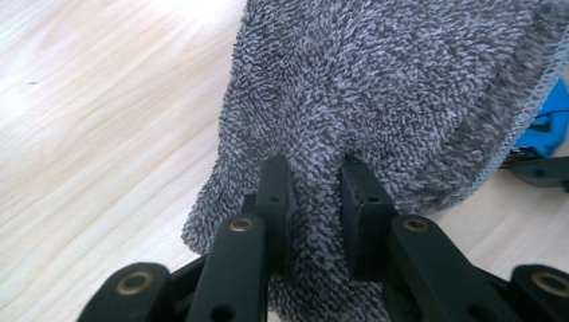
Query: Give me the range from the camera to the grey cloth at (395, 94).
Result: Roughly 9.9 cm from the viewpoint.
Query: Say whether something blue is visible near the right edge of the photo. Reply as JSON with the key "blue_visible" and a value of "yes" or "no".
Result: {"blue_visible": "yes"}
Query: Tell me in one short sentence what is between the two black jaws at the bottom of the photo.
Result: A piece of fabric is between the two black jaws.
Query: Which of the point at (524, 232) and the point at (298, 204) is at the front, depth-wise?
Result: The closer one is the point at (298, 204).
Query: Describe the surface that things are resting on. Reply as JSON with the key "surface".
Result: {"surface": "light wood-grain surface"}
